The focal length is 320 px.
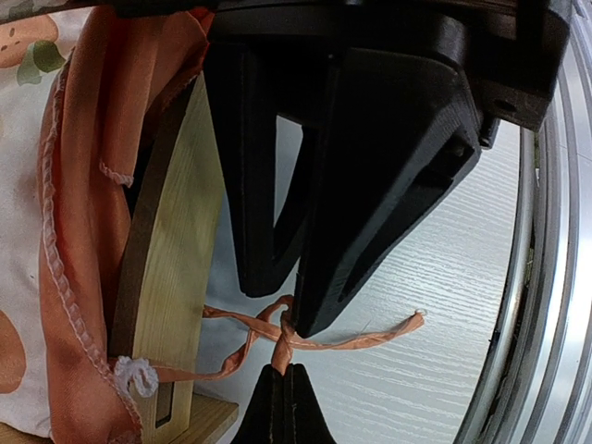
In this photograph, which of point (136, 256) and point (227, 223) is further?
point (227, 223)

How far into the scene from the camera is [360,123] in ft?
0.18

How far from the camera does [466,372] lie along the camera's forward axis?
0.15 m

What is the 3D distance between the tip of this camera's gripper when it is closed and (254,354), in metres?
0.08

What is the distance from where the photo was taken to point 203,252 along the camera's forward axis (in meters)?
0.14

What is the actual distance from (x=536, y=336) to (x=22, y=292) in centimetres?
25.1

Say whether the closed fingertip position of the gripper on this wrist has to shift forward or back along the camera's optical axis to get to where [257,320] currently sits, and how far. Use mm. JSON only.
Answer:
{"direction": "forward", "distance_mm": 70}

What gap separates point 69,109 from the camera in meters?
0.06

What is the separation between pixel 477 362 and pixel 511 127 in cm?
16.6

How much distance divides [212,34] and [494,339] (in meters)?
0.22

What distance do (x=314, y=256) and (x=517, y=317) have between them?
0.18 m

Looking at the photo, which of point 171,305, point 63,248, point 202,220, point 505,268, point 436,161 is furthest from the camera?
point 505,268

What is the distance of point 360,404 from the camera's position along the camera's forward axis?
6.04 inches

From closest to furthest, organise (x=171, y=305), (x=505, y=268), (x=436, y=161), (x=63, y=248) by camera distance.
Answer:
(x=63, y=248), (x=436, y=161), (x=171, y=305), (x=505, y=268)

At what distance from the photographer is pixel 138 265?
0.09m

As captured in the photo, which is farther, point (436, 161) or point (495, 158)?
point (495, 158)

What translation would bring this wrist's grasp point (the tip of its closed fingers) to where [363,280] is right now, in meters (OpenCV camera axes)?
(0.024, -0.033, 0.002)

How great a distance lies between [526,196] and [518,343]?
0.347 ft

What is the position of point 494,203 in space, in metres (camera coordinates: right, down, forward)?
(0.134, -0.008, 0.173)

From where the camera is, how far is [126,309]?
8.4 centimetres

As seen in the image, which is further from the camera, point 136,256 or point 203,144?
point 203,144

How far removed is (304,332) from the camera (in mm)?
88

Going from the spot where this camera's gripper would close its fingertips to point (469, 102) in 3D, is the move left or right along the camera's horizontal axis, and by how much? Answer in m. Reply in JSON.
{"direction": "right", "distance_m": 0.036}

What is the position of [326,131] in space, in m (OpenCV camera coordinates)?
(0.008, -0.017, 0.060)

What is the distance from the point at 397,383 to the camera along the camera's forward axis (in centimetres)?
15.4

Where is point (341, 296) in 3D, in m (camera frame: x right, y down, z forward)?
(0.016, 0.024, 0.092)

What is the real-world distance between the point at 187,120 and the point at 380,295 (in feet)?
0.45
